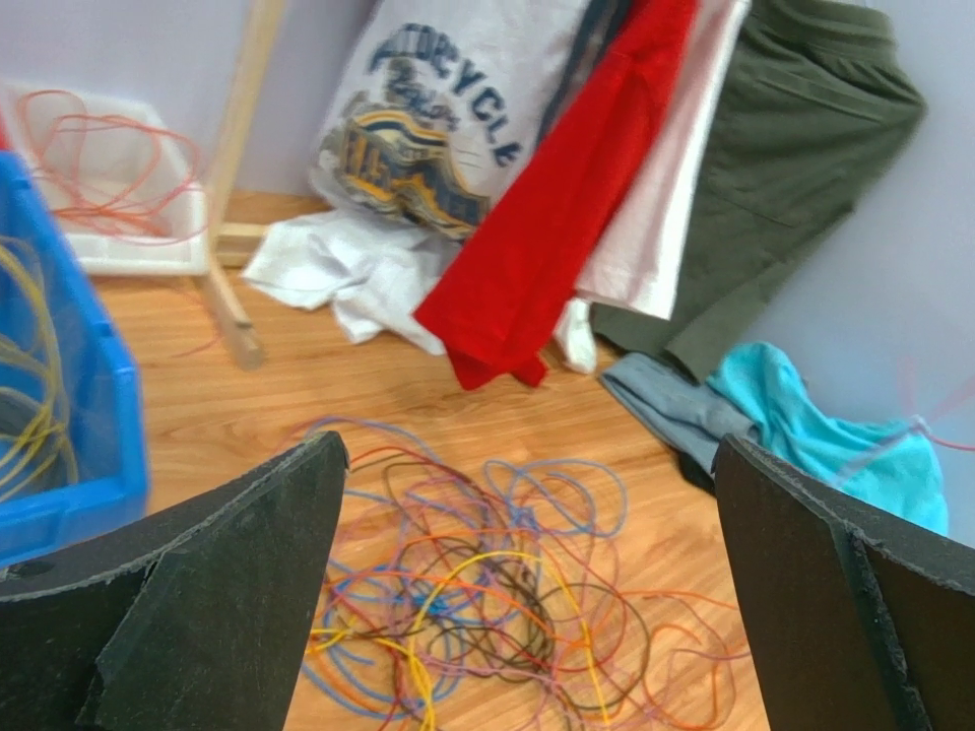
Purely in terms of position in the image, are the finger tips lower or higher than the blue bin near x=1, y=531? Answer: higher
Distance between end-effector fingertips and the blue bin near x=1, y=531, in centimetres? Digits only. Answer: 29.9
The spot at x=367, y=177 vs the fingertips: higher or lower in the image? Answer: higher
